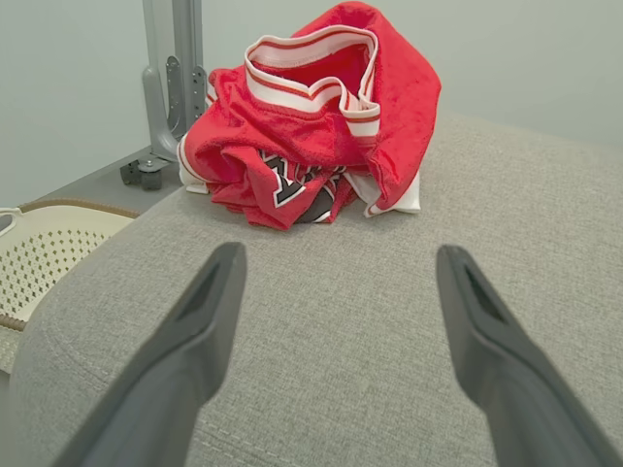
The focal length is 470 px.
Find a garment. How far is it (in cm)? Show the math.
Location: (307, 139)
Edges: (188, 131), (437, 100)
Span in the image = sqrt((437 - 188)**2 + (131 - 100)**2) = 251 px
Actual span ~ 17.3 cm
Depth = focal length * actual span / span in the image = 470 * 17.3 / 251 = 32.4 cm
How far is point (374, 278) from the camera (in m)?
0.29
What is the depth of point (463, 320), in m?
0.09
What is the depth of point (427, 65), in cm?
34.4
